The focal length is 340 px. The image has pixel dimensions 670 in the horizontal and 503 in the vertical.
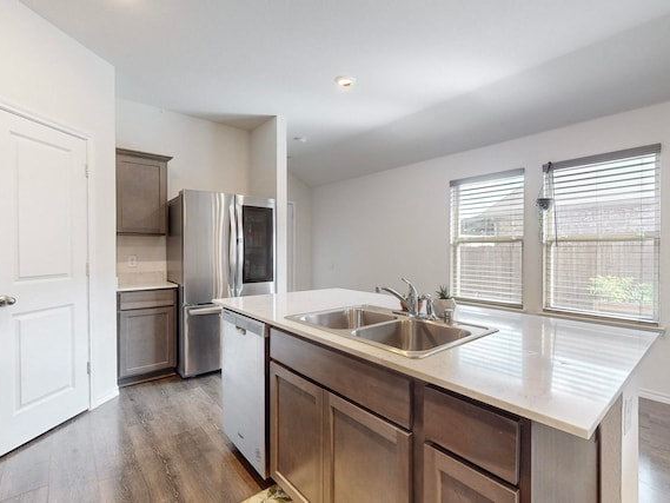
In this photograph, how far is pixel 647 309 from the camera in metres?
2.70

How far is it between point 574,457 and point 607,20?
8.16ft

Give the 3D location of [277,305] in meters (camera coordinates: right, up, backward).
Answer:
(-0.34, -0.32, -2.05)

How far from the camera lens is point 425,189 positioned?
14.4ft

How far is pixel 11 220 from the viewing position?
7.21 feet

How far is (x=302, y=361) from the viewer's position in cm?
152

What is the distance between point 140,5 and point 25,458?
281 centimetres

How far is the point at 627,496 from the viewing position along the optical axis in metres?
1.16

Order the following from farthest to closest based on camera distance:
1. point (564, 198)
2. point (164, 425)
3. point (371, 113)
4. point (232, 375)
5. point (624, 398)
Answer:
1. point (371, 113)
2. point (564, 198)
3. point (164, 425)
4. point (232, 375)
5. point (624, 398)

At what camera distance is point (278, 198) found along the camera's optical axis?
388 cm

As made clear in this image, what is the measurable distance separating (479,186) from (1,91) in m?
4.00

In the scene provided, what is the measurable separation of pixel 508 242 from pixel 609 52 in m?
1.81

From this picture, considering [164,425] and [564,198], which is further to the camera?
[564,198]

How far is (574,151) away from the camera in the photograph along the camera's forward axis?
3.05 metres

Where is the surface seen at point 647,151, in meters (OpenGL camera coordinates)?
(2.50, 0.80, -2.65)

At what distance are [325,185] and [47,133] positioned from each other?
4101 mm

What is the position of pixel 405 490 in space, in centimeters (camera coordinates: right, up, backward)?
(22, -73, -105)

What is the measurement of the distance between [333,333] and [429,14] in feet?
6.59

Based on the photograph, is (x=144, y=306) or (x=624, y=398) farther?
(x=144, y=306)

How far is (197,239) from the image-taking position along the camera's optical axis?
332cm

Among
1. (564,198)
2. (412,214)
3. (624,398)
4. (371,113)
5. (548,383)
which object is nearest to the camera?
(548,383)

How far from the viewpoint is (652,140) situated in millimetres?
2632

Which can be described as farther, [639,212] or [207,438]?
[639,212]
